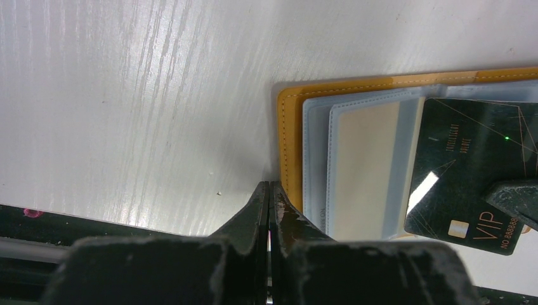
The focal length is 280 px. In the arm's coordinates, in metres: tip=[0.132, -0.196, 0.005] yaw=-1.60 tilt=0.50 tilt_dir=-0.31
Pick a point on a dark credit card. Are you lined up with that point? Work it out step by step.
Dark credit card: pixel (477, 149)
Where the gripper would land: (269, 186)
Gap right in the image ≈ 0.100 m
Gap up in the image ≈ 0.024 m
Image right, in the arm's axes = (cos(yaw), sin(yaw)) = (cos(-1.60), sin(-1.60)) = (-0.029, -1.000)
Image up, in the arm's axes = (-sin(yaw), cos(yaw)) = (1.000, -0.029)
Move = gap right · image right + gap up · image up = 0.100 · (-0.029, -1.000) + 0.024 · (1.000, -0.029) = (0.021, -0.101) m
Goal = tip + move = (0.132, -0.196) + (0.021, -0.101) = (0.153, -0.297) m
Length of the move = √(0.021² + (-0.101)²) = 0.103 m
Lined up (within 0.02 m)? 0.103 ≥ 0.02, so no
